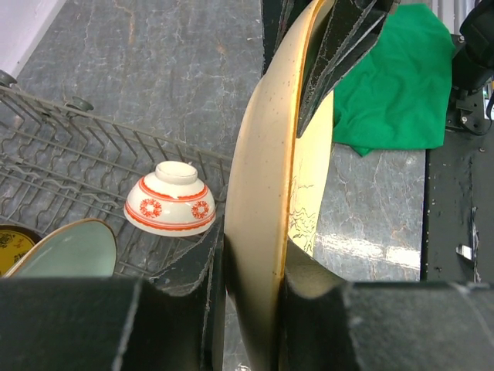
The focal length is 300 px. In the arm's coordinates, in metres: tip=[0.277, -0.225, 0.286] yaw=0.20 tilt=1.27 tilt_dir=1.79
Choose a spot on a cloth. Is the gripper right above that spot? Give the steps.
Cloth: pixel (394, 86)
Going straight down, the gripper lands at: (247, 224)
Offset right in the image ≈ 0.217 m
Offset up in the image ≈ 0.293 m
Image right, in the arm's axes = (cos(yaw), sin(yaw)) = (cos(0.20), sin(0.20)) = (0.980, 0.199)
Image up, in the arm's axes = (-sin(yaw), cos(yaw)) = (-0.199, 0.980)
Move = offset right × image right + offset up × image up = 0.217 × (0.980, 0.199) + 0.293 × (-0.199, 0.980) = (0.154, 0.330) m
Target = tip + move = (0.277, -0.225) + (0.154, 0.330) = (0.431, 0.105) m
Distance to move = √(0.154² + 0.330²) = 0.364 m
Lined up (within 0.02 m)? 0.364 ≥ 0.02, so no
